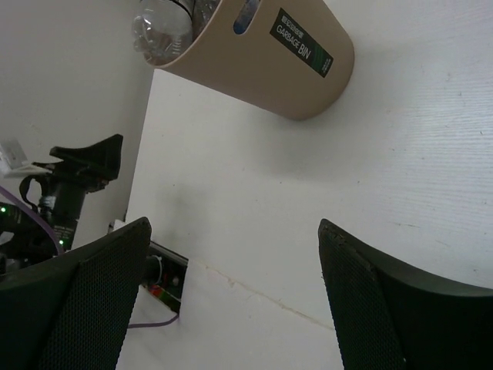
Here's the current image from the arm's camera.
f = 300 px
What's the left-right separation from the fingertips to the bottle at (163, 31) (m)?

0.078 to the left

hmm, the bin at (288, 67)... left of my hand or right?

right

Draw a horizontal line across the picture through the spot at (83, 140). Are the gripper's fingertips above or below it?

below

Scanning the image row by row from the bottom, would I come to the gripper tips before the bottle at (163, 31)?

yes

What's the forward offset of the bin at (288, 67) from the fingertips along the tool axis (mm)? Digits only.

251

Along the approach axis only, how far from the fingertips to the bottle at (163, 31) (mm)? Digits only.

228

